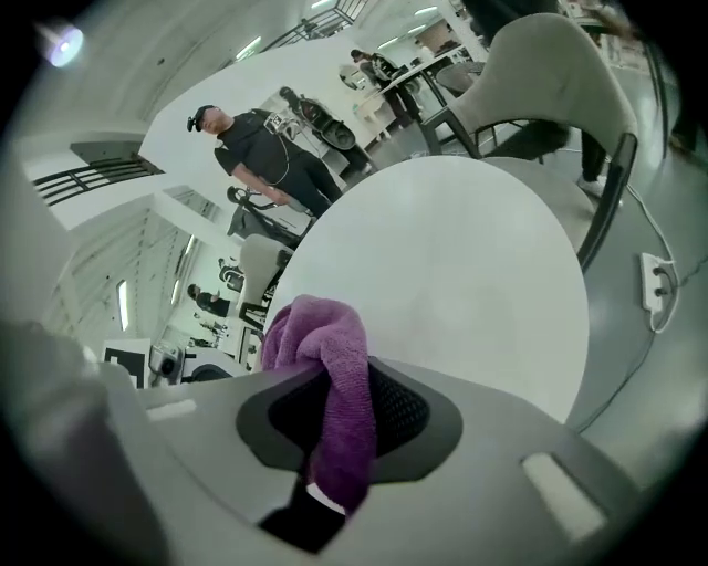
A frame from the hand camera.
- pixel x=285, y=155 depth from viewpoint: 103.2cm
- pixel x=245, y=142 depth from viewpoint: 87.2cm
- pixel x=248, y=222 depth from viewpoint: 163.8cm
- pixel x=316, y=320 depth from viewpoint: 10.5cm
- pixel x=262, y=327 depth from viewpoint: 89.8cm
